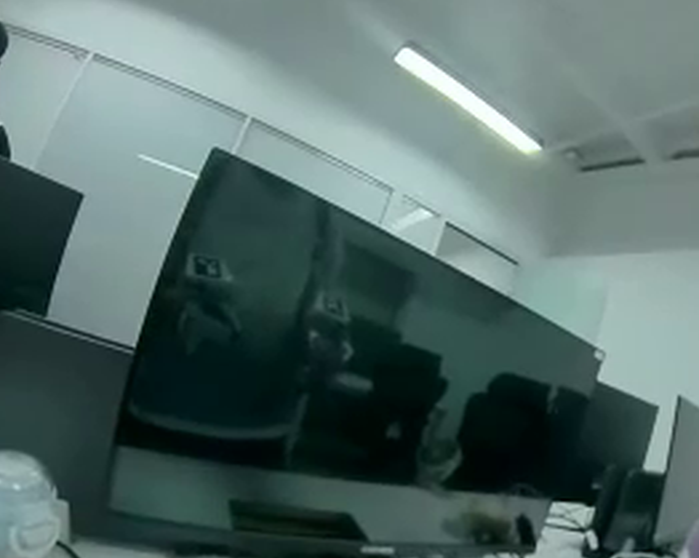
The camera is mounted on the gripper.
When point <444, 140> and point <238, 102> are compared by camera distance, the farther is point <444, 140>.
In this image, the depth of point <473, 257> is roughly 370 cm.
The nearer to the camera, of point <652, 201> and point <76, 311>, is point <76, 311>.
